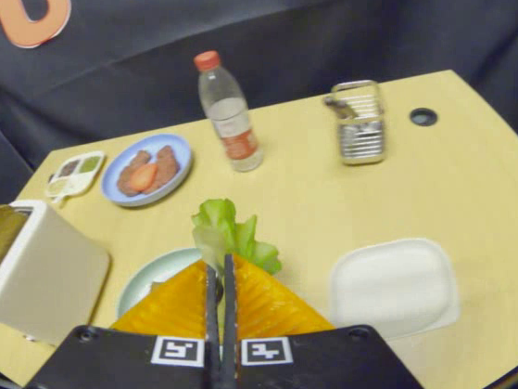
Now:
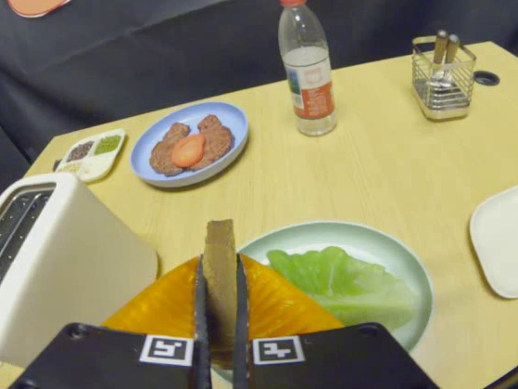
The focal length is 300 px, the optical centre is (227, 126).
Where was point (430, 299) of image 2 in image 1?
hidden
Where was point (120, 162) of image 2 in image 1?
[96, 180]
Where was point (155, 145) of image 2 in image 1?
[122, 169]
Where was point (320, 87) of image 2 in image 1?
[237, 136]
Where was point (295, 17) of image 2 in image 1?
[210, 77]
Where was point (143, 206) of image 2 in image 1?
[107, 221]
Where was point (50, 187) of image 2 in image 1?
[29, 209]
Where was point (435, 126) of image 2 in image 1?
[348, 170]
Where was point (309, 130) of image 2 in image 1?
[237, 166]
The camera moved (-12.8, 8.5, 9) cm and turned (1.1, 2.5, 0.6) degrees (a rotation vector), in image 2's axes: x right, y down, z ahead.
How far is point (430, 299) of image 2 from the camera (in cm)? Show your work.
In image 1: hidden, so can't triangulate
Estimated depth ≈ 15.5 cm
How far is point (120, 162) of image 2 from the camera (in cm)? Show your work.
In image 1: (96, 180)
Lens distortion: too large to triangulate
Estimated depth ≈ 54.3 cm
